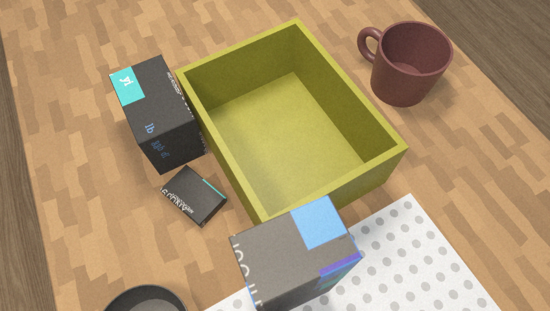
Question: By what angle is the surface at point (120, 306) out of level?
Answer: 67 deg

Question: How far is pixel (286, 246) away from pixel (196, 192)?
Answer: 17.9 centimetres

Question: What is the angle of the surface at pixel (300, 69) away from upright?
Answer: 0 deg

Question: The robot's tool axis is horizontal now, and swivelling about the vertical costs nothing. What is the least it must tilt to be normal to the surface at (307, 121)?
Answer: 90 deg

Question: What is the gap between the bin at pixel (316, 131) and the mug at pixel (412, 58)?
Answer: 5.3 centimetres

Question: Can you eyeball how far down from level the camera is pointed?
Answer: 63 deg

